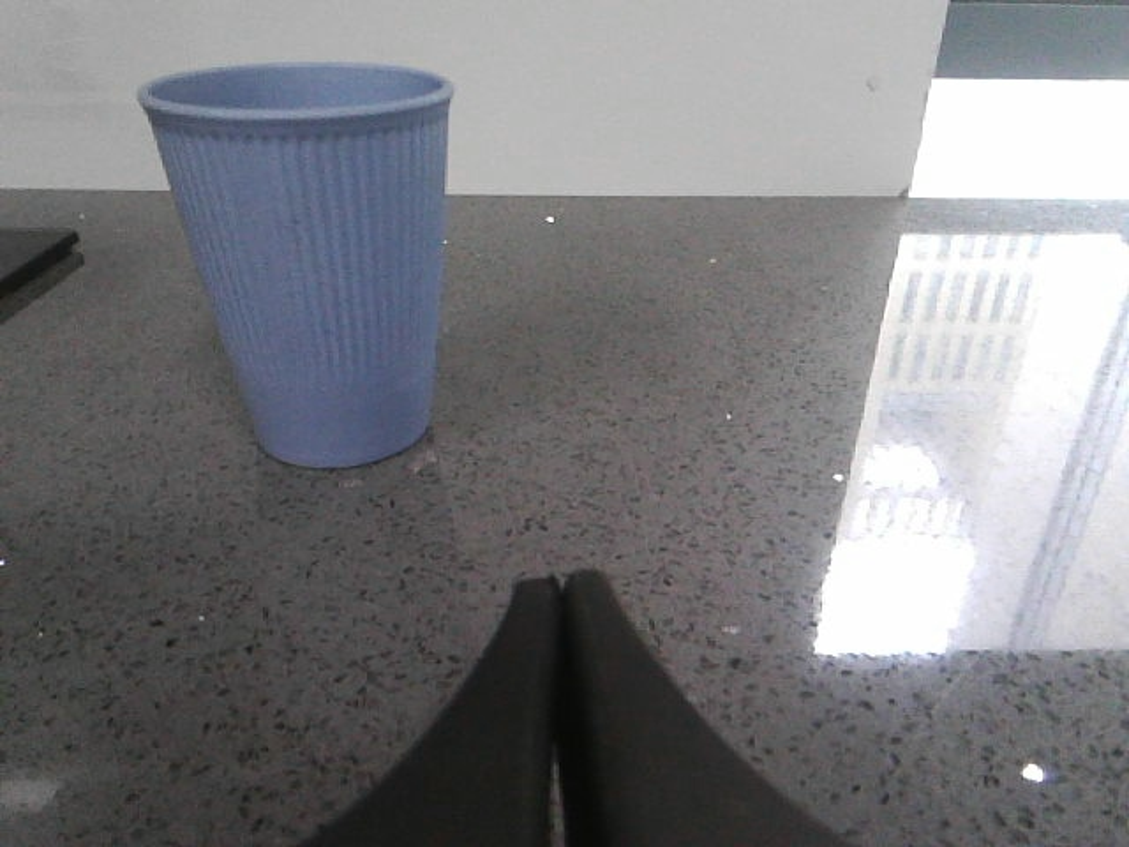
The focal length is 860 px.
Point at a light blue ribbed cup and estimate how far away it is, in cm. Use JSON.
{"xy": [307, 168], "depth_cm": 20.5}
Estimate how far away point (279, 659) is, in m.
0.201
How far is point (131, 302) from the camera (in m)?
0.390
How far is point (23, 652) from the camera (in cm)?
20.1
